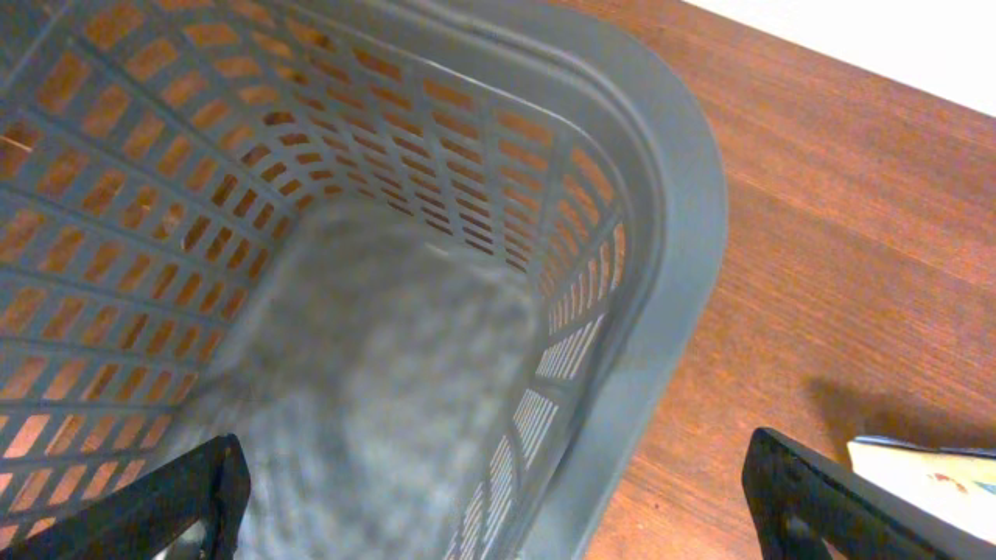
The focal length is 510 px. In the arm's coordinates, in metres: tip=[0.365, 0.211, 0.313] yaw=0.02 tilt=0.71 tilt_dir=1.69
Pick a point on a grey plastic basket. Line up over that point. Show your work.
Grey plastic basket: at (206, 115)
Where the gripper would land: (532, 421)
Gap right in the image ≈ -0.188 m
Gap up in the image ≈ 0.178 m
Image right, in the arm's axes = (cos(yaw), sin(yaw)) = (cos(0.02), sin(0.02)) = (1.000, 0.020)
Image up, in the arm's axes = (-sin(yaw), cos(yaw)) = (-0.020, 1.000)
Move = gap right × image right + gap up × image up = -0.188 × (1.000, 0.020) + 0.178 × (-0.020, 1.000) = (-0.192, 0.174) m
Goal = tip + move = (0.365, 0.211) + (-0.192, 0.174) = (0.173, 0.385) m
Length of the move = √((-0.192)² + 0.174²) = 0.259 m
Already lined up (within 0.02 m)? 0.259 ≥ 0.02, so no
